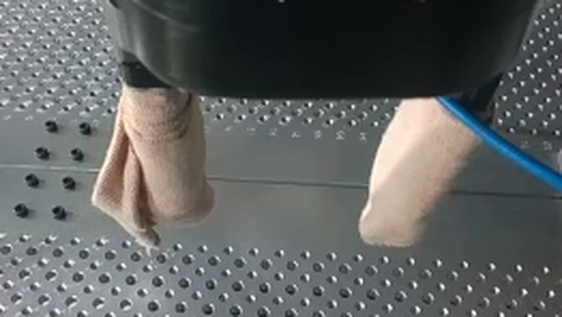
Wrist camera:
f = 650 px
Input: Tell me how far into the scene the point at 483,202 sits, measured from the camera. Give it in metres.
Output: 0.545
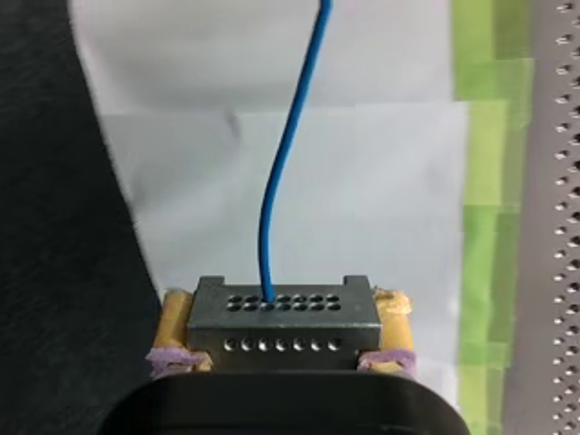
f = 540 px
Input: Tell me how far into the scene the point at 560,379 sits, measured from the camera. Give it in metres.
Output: 0.458
